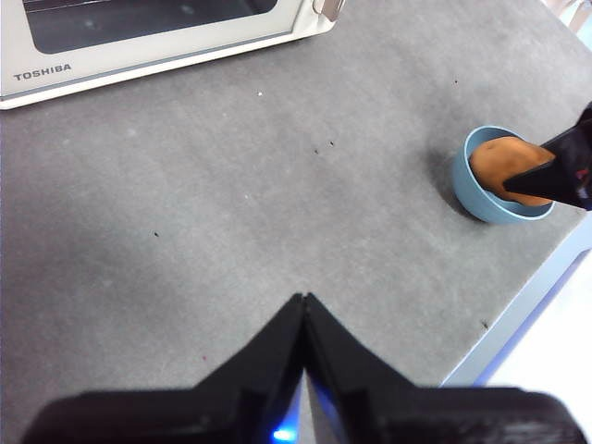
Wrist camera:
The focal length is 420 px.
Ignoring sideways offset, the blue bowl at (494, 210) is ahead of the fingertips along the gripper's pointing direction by 316 millimetres.
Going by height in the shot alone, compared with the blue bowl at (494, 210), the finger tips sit lower.
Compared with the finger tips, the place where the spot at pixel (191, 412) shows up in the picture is lower.
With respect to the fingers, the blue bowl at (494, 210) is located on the right.
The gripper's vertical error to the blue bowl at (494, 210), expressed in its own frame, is 73 millimetres down.
